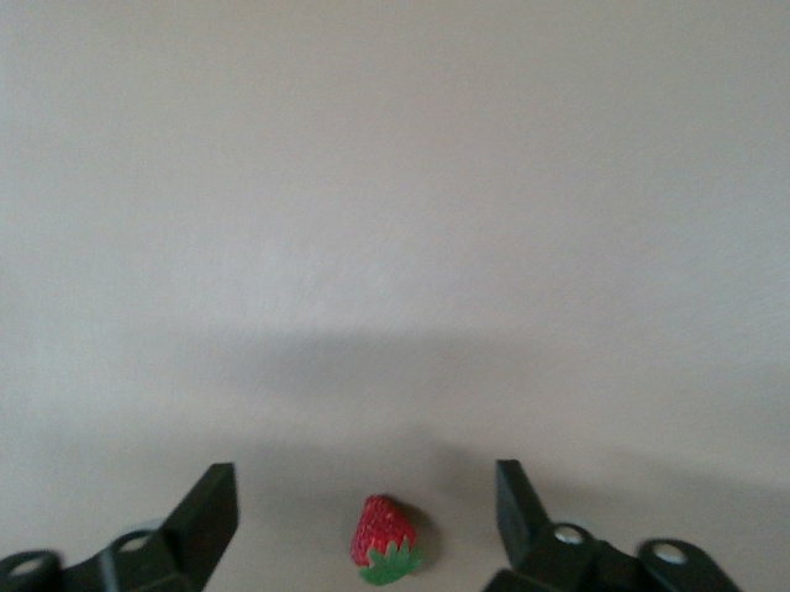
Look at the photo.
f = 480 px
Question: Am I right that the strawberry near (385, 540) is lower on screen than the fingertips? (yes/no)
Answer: Yes.

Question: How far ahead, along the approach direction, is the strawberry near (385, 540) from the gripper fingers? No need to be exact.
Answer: 5 centimeters.

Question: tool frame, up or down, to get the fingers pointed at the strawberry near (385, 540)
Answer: Down.

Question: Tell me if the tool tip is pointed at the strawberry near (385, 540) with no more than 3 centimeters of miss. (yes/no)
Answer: No.

